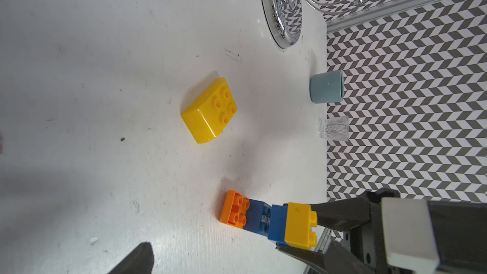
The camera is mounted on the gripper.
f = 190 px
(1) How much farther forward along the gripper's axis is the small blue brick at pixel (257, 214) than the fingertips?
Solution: Approx. 0.093m.
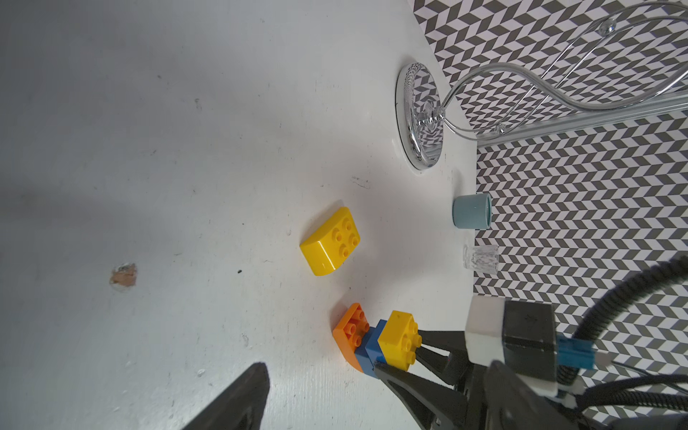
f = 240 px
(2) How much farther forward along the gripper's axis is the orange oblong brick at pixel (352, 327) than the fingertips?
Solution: Approx. 0.112m.
